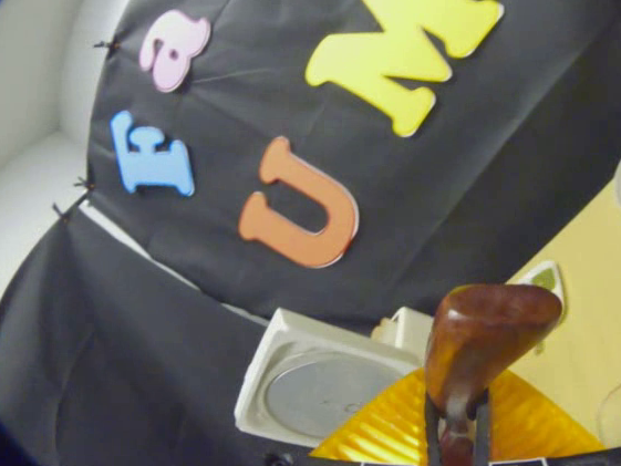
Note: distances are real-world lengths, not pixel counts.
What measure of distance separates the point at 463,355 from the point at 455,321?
0.014 m

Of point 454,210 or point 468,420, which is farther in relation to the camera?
point 454,210

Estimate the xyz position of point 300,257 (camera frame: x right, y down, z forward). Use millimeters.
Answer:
(-27, 68, 901)

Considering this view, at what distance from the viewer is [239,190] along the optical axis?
0.906m

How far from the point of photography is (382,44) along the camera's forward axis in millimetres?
618

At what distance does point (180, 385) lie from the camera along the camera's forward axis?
3.445ft

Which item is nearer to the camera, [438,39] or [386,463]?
[386,463]

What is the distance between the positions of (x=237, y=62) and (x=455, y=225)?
0.687 m

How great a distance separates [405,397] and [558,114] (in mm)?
666

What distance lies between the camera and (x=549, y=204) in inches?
23.64

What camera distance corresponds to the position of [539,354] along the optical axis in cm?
45.8

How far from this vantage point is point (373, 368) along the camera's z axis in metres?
0.379

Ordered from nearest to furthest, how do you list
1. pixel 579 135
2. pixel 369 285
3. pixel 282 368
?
1. pixel 282 368
2. pixel 579 135
3. pixel 369 285

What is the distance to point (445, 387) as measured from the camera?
90 mm

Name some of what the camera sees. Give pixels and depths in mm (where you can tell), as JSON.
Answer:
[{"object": "small divided dish", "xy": [542, 278]}, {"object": "wooden spoon", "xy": [476, 333], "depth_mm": 69}]

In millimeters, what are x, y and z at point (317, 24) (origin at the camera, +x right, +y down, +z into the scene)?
(-33, -501, 657)

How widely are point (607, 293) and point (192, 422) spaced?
130.1 centimetres

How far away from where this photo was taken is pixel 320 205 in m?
0.843
